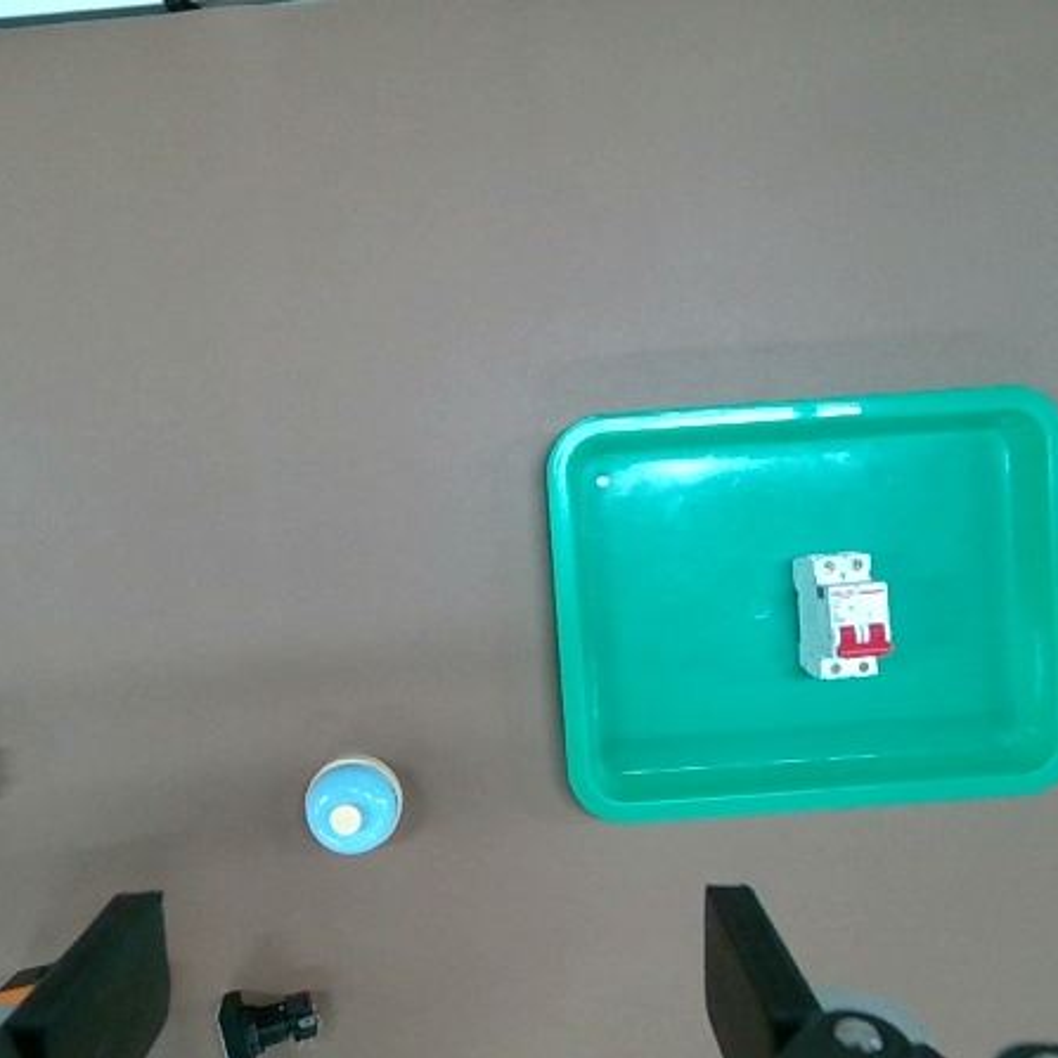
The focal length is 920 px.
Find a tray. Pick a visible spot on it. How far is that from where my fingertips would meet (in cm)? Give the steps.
Where the fingertips would meet: pixel (435, 905), depth ≈ 16.4 cm
Tray: pixel (682, 510), depth ≈ 61.1 cm
Ahead = object depth - fingertip depth = 61.1 - 16.4 = 44.7 cm
Right of the fingertips ≈ 13.6 cm
Down from the fingertips ≈ -10.1 cm
Total distance = √(ahead² + right² + down²) = √(44.7² + 13.6² + (-10.1)²) = 47.8 cm
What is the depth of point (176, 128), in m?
0.60
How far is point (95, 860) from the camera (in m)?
0.63
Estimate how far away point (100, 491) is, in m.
0.61
